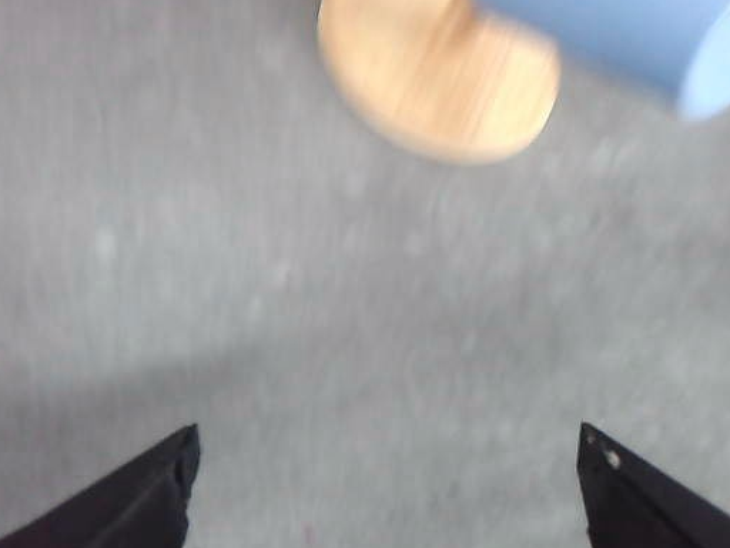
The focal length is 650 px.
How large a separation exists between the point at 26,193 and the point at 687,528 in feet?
0.953

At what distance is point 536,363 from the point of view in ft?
1.096

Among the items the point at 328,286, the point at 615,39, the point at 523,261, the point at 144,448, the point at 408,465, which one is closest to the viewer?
the point at 615,39

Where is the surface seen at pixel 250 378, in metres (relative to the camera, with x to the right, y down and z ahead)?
(-0.051, 0.046, 0.287)

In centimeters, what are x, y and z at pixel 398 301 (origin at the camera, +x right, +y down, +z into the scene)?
(1.7, 1.4, 32.5)

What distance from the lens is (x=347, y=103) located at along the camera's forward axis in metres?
0.367

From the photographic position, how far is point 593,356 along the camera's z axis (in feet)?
1.134

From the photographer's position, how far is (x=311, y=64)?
0.370m

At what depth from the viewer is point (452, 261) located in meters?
0.344

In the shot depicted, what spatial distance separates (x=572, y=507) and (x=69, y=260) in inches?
10.11

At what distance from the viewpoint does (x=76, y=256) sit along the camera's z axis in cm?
28.8

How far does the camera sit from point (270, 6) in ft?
1.244

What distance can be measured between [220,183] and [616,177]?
0.245 metres

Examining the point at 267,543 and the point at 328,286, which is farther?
the point at 328,286

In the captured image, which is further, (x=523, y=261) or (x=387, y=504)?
(x=523, y=261)

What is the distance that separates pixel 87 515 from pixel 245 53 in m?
0.309

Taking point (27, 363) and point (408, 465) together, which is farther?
point (408, 465)

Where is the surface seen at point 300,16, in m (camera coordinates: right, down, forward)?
(-0.037, -0.149, 0.383)

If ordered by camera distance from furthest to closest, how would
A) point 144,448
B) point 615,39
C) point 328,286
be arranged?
1. point 328,286
2. point 144,448
3. point 615,39

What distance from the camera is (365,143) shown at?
0.359 meters

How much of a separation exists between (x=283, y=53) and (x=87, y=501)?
0.312 metres

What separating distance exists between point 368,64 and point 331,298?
5.55 inches

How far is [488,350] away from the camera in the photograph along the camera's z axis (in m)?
0.329
